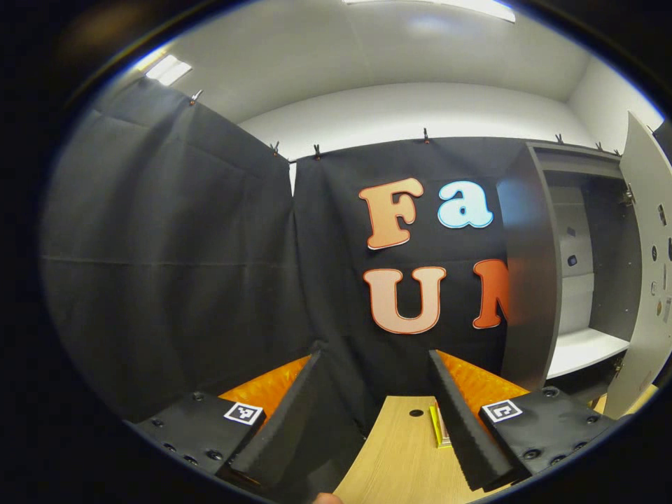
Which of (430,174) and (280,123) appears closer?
(430,174)

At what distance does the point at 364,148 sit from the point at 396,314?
93.5cm

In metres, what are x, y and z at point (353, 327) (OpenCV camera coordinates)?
(0.072, 0.410, 1.008)

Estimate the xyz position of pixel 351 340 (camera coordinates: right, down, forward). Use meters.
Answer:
(0.061, 0.491, 1.017)

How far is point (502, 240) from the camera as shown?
0.703 meters

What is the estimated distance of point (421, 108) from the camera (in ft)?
4.128

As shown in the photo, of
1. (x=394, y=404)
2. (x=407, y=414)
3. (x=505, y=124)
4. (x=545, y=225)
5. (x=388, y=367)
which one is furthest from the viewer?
(x=505, y=124)

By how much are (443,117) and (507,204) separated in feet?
3.850

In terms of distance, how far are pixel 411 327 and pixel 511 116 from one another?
1.906 metres

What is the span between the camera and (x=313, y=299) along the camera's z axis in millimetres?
1042

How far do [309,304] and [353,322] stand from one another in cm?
22.9

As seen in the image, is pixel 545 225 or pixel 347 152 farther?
pixel 347 152

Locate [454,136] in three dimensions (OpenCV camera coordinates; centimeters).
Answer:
(55.8, -66.6, 85.7)

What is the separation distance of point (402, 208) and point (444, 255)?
0.293 metres

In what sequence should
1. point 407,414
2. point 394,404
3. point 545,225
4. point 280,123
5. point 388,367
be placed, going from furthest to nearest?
1. point 280,123
2. point 388,367
3. point 394,404
4. point 407,414
5. point 545,225

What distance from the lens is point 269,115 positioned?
180.4 centimetres

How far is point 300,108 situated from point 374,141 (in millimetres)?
1136

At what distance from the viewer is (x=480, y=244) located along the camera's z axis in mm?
750

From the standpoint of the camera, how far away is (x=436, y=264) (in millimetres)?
830

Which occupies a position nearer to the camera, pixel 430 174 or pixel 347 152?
pixel 430 174

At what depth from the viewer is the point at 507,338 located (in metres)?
0.543

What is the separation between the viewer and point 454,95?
1.183 m

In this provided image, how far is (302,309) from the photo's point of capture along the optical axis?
1.025m
